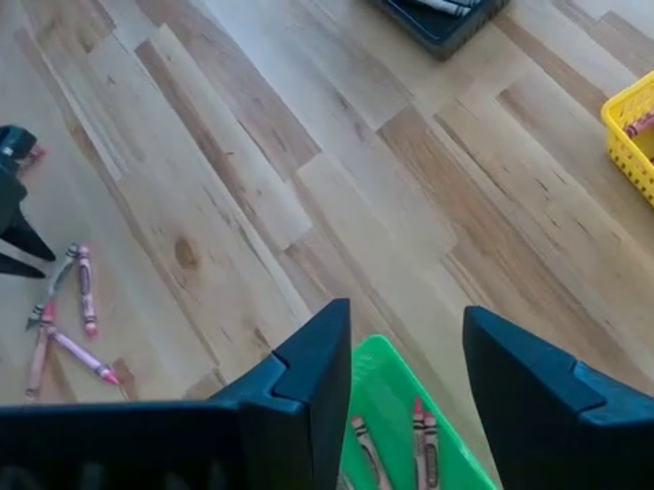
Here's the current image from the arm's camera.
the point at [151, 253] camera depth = 42 centimeters
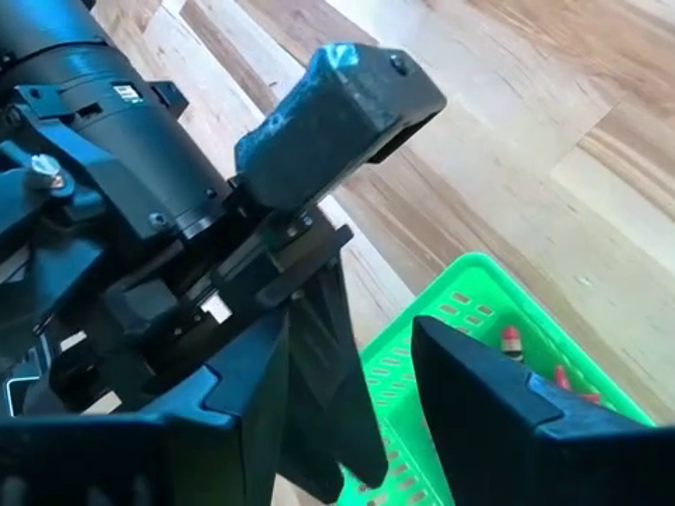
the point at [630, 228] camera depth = 20 centimeters
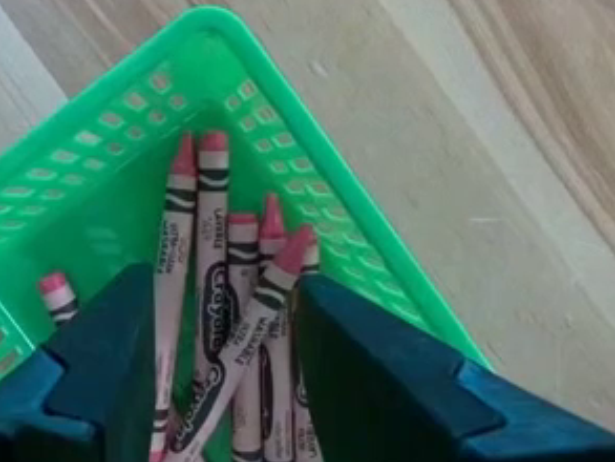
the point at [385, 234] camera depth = 15 centimeters
